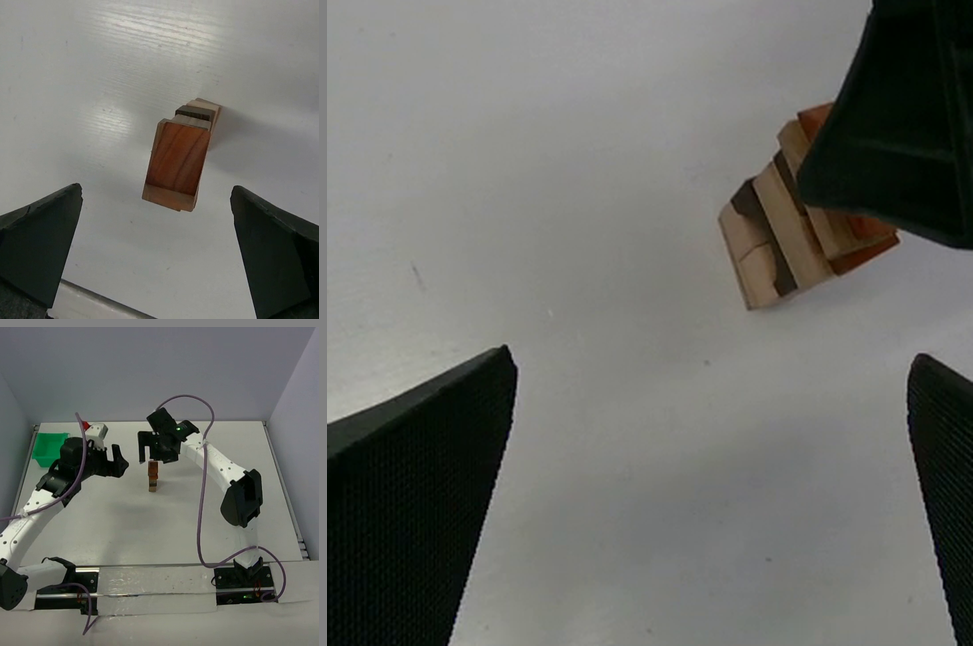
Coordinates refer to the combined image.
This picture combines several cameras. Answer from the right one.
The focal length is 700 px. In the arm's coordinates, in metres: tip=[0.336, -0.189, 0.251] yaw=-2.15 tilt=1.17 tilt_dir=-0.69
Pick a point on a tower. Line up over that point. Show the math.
Tower: pixel (780, 231)
Spot straight below the gripper: (609, 428)
Gap right in the image ≈ 0.067 m
Gap up in the image ≈ 0.088 m
Image right, in the arm's axes = (cos(yaw), sin(yaw)) = (cos(-2.15), sin(-2.15)) = (-0.547, -0.837)
Image up, in the arm's axes = (-sin(yaw), cos(yaw)) = (0.837, -0.547)
Move = gap right × image right + gap up × image up = 0.067 × (-0.547, -0.837) + 0.088 × (0.837, -0.547) = (0.037, -0.104) m
New position = tip + move = (0.336, -0.189) + (0.037, -0.104) = (0.373, -0.293) m
Distance to move = √(0.037² + (-0.104)²) = 0.110 m
Lined up to begin with (within 0.02 m)? 0.110 ≥ 0.02, so no
